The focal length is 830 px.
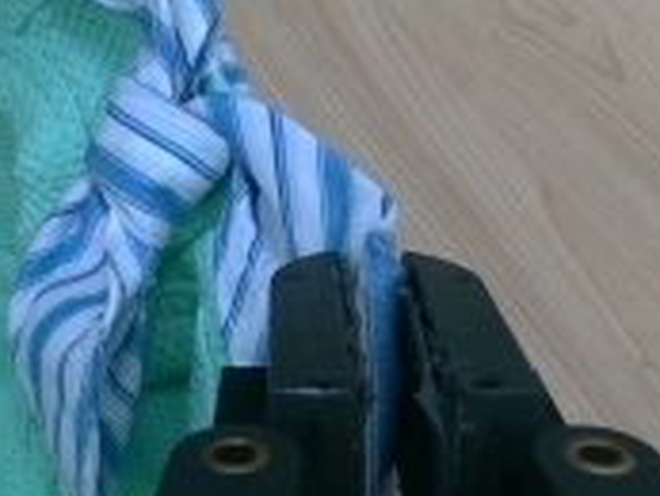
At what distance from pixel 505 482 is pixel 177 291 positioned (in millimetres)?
49

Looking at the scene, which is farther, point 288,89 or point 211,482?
point 288,89

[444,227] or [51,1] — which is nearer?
[51,1]

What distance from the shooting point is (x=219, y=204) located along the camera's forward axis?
0.103 metres

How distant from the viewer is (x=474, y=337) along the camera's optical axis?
0.083m

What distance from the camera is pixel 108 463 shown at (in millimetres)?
102

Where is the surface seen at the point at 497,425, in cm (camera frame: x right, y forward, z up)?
(1.5, 7.4, -1.6)

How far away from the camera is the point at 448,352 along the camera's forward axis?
8.0 centimetres

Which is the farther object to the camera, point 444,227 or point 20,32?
point 444,227

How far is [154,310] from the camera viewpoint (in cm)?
10.6

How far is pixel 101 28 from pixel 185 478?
88 millimetres

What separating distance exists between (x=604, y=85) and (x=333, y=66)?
8.6 cm

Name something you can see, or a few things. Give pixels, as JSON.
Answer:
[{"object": "striped tie", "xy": [162, 196]}]

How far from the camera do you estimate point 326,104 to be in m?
0.251

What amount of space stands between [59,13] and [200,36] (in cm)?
3.1

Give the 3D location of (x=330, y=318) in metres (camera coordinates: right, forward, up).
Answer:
(0.000, 0.082, -0.007)

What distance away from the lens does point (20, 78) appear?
0.135 m

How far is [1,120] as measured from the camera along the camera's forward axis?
0.464 feet
